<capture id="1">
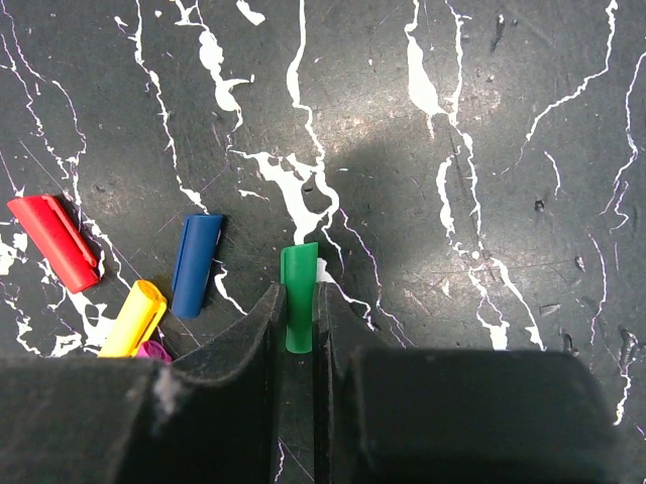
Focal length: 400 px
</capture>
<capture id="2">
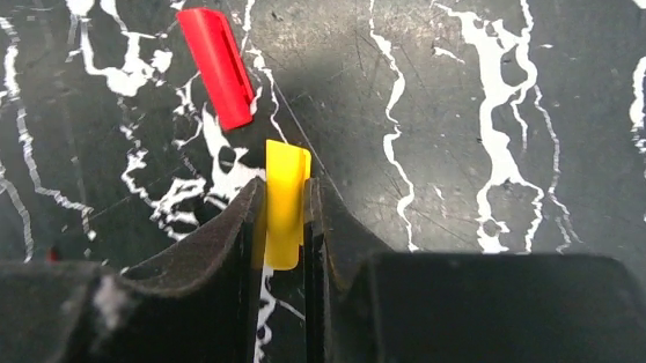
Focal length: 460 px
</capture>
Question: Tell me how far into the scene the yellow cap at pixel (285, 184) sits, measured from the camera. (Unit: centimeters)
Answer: 14.6 centimeters.

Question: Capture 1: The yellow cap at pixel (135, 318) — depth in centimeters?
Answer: That's 15.2 centimeters.

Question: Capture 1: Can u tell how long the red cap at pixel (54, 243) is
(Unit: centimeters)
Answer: Best guess, 4.1 centimeters.

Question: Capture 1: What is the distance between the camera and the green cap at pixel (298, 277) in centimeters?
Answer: Approximately 14.2 centimeters.

